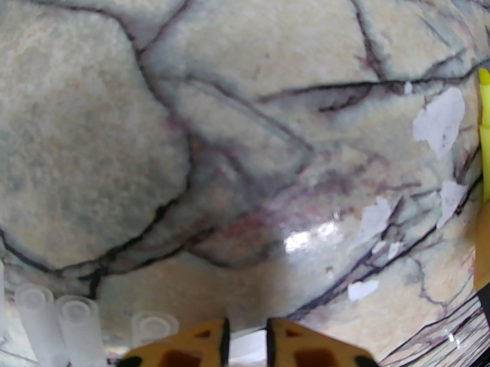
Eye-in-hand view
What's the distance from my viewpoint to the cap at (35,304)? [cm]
Approx. 6.5 centimetres.
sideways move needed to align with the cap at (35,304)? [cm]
Left 6.4 centimetres.
